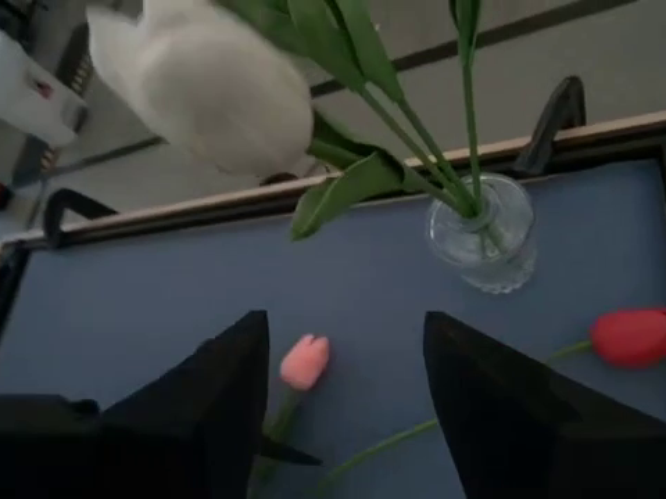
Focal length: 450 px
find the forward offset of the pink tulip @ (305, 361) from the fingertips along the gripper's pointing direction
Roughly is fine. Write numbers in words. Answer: Two hundred twenty-seven millimetres.
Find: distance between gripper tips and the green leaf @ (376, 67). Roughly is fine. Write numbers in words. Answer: One hundred sixty millimetres.
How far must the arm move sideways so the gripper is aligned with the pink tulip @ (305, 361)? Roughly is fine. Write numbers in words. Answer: Left by thirteen millimetres.
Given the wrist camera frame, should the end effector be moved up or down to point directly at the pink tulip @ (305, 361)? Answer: Down.
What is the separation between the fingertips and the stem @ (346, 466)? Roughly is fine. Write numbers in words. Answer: Two hundred eighty-nine millimetres.
